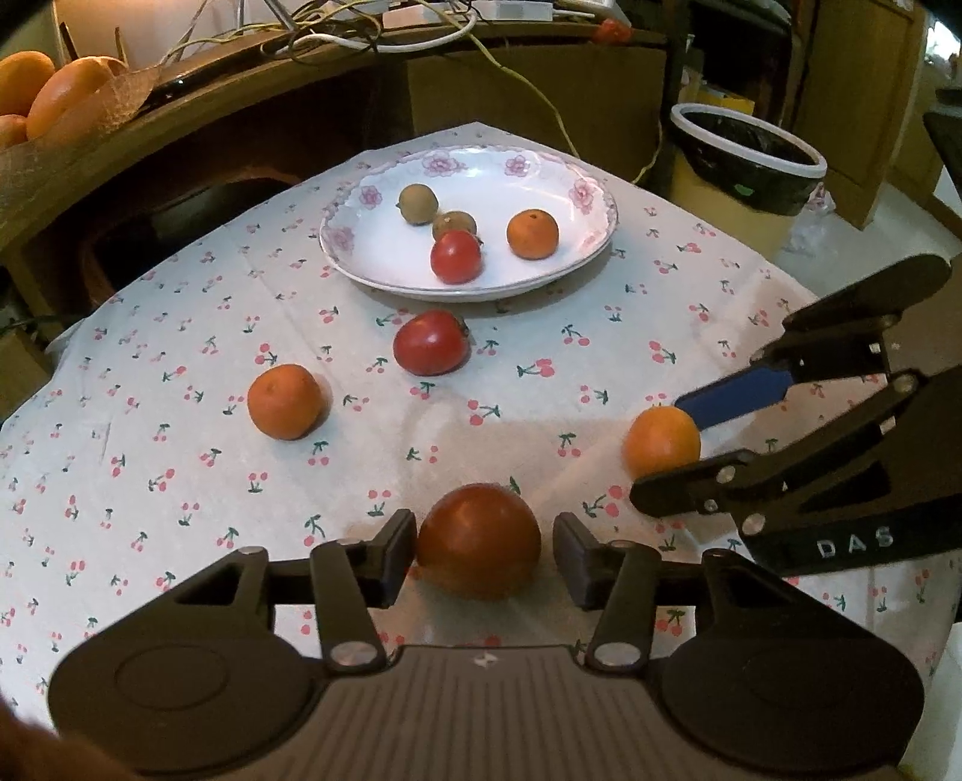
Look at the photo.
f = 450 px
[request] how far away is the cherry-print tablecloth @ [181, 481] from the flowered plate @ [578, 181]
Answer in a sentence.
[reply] Measured in 3D, the distance from the flowered plate to the cherry-print tablecloth is 12.0 in.
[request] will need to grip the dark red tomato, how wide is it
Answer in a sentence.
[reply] The real width of the dark red tomato is roughly 1.6 in.
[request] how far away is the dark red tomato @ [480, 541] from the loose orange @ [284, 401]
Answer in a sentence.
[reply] The real-world distance between the loose orange and the dark red tomato is approximately 4.4 in.
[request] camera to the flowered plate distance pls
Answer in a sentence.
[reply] From the look of it, the flowered plate is 10.7 in from the camera.
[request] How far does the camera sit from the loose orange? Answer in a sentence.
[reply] The loose orange lies at roughly 7.3 in from the camera.
